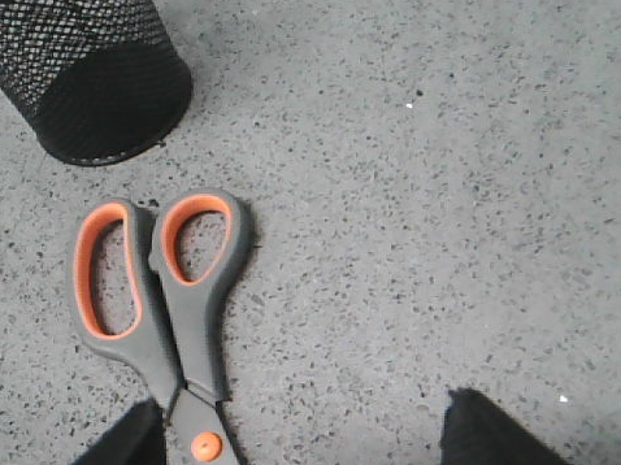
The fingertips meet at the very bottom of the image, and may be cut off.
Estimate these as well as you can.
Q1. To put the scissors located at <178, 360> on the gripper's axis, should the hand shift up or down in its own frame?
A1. down

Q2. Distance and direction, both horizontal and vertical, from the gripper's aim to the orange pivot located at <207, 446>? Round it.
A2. left: 0.03 meters, down: 0.06 meters

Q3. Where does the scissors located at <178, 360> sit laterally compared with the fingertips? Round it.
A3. left: 0.05 meters

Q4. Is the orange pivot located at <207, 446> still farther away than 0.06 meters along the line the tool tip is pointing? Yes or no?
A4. yes

